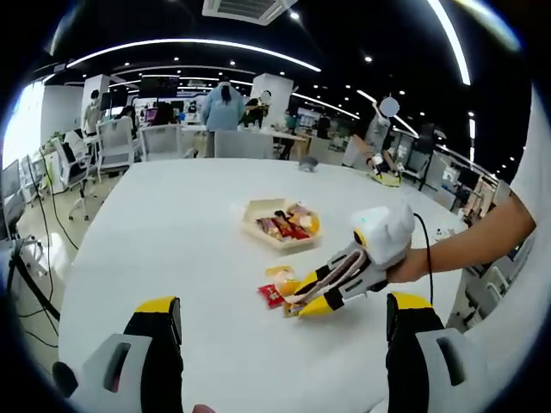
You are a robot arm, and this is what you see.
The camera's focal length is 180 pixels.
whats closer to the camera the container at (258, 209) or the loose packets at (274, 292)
loose packets
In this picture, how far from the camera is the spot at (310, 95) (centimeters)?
521.0
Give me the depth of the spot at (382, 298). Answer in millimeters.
309
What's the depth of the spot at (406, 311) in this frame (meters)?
0.075
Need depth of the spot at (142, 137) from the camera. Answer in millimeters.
1276
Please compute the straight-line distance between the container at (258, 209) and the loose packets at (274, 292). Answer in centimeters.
28.1
